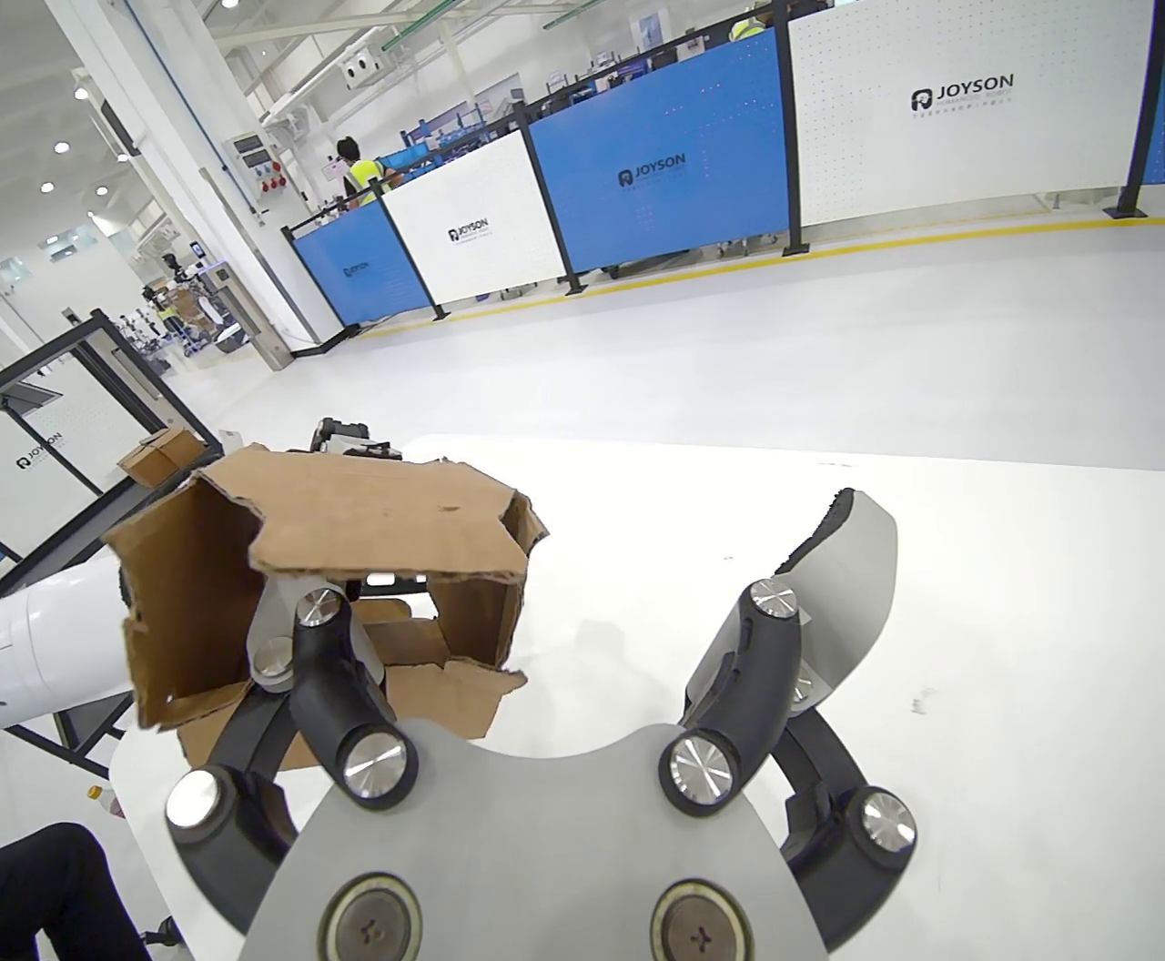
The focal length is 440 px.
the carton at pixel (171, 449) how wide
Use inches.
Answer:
approximately 4.8 in
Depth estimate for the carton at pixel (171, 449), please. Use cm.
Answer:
approximately 116.0 cm
